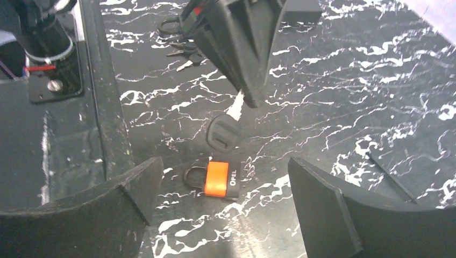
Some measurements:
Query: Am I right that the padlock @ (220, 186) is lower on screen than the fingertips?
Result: Yes
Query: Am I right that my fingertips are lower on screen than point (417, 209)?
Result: No
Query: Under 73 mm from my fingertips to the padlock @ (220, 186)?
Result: No
